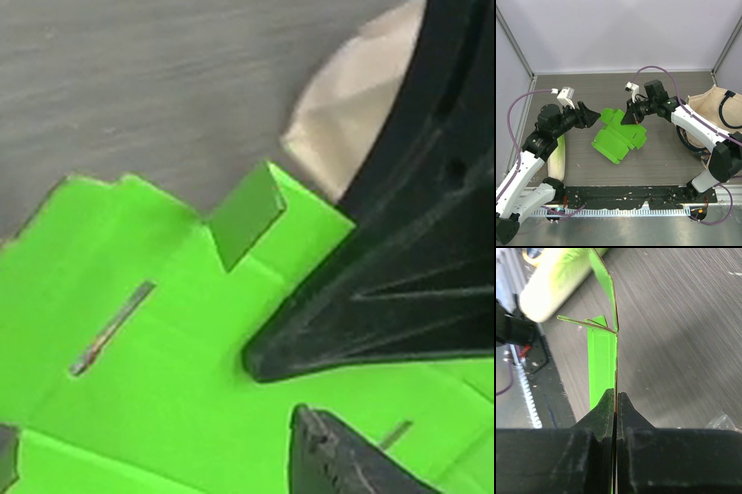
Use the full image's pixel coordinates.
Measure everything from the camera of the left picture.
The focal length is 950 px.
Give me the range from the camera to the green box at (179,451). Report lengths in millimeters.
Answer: I'd estimate 283 millimeters.
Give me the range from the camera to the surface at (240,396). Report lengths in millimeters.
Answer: I'd estimate 281 millimeters.
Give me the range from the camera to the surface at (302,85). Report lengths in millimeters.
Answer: I'd estimate 654 millimeters.
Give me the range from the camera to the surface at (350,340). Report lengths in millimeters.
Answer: I'd estimate 275 millimeters.
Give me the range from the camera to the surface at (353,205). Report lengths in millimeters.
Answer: I'd estimate 268 millimeters.
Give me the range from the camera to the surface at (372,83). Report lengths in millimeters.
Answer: I'd estimate 582 millimeters.
